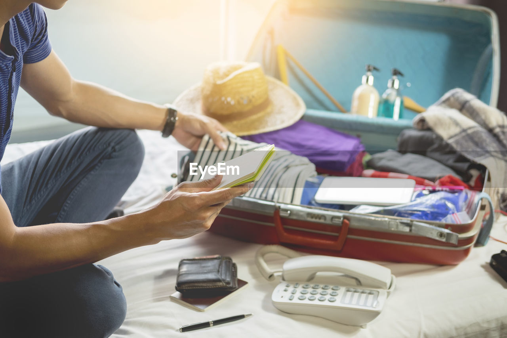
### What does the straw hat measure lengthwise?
About 31 cm

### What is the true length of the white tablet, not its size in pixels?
About 19 cm

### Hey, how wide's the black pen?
About 1 cm

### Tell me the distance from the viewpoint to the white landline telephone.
About 113 cm

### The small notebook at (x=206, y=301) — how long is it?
About 13 cm

